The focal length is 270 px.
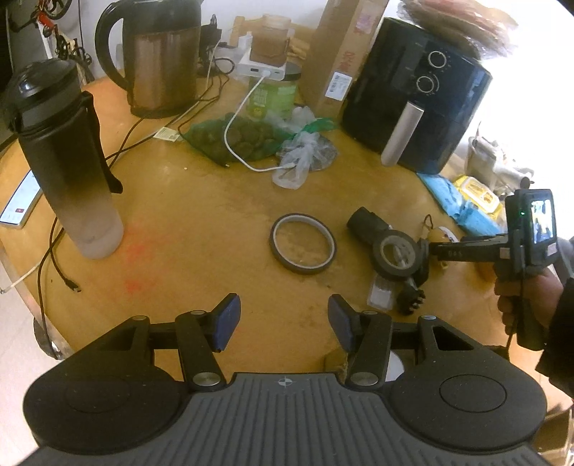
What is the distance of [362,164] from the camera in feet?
1.58

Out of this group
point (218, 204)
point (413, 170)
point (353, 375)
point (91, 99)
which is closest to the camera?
point (353, 375)

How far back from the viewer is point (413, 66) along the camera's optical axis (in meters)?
0.35

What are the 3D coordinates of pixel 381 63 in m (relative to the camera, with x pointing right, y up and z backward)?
(0.177, 0.324, -0.390)

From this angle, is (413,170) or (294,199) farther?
(413,170)

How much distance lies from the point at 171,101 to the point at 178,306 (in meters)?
0.42

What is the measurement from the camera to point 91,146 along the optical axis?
18.6 centimetres

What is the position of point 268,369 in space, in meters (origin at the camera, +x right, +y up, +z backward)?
(-0.017, -0.132, -0.249)

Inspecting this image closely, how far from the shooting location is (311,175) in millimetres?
428

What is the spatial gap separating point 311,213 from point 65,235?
35.6cm

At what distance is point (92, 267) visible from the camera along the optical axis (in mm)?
263

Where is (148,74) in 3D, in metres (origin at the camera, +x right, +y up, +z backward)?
(-0.260, 0.315, -0.385)

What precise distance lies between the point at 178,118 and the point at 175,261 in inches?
12.61

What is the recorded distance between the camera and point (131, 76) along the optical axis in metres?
0.38

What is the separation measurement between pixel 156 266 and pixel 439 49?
53.6 cm

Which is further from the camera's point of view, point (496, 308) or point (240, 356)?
point (496, 308)

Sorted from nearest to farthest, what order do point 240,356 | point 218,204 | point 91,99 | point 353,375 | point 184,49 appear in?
point 353,375, point 91,99, point 240,356, point 218,204, point 184,49

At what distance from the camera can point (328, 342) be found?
27.7cm

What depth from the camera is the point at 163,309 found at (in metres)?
0.26

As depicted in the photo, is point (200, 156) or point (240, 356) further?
point (200, 156)

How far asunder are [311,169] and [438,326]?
1.253 feet

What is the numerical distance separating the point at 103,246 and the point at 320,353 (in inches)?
11.09

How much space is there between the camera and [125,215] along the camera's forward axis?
0.32 meters
